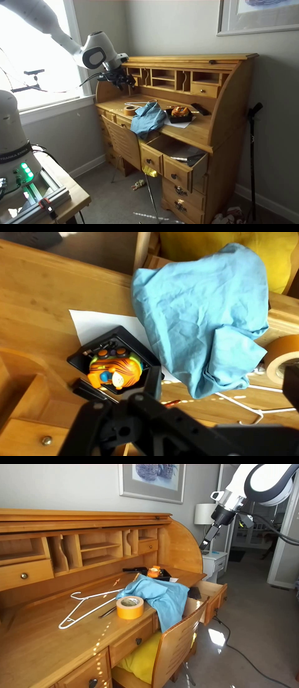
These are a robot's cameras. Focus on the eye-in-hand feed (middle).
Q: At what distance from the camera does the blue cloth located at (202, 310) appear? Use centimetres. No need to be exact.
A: The blue cloth located at (202, 310) lies at roughly 41 centimetres from the camera.
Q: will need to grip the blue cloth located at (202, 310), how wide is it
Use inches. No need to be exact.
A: The real-world width of the blue cloth located at (202, 310) is close to 10 inches.
